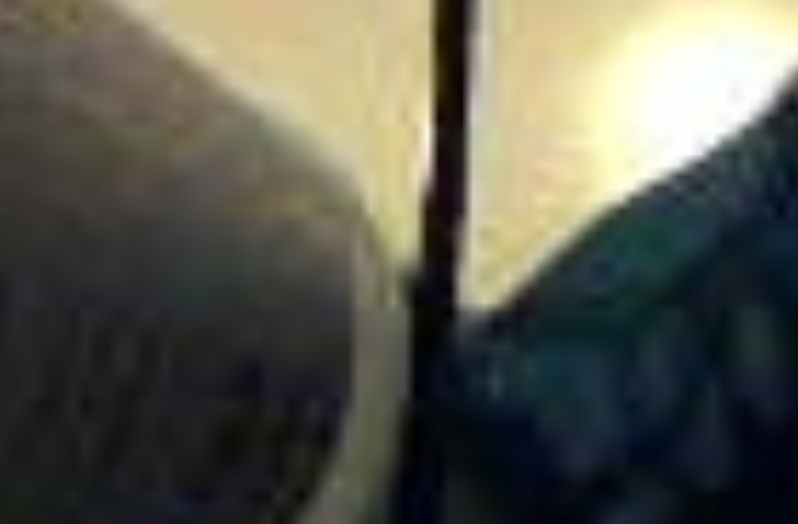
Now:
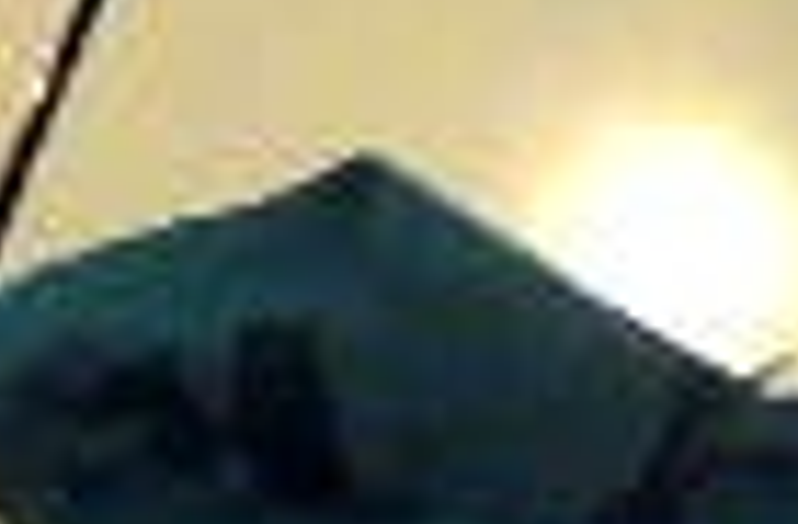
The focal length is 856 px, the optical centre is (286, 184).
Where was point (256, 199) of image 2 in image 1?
out of view
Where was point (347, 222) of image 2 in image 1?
out of view
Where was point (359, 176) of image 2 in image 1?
out of view
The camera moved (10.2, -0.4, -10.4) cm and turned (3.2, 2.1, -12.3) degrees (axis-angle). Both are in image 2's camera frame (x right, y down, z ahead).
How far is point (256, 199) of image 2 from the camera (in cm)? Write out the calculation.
Match in image 1: out of view, so can't triangulate
Depth by eye ≈ 21.1 cm
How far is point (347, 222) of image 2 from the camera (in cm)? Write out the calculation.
Match in image 1: out of view, so can't triangulate
Depth by eye ≈ 18.8 cm
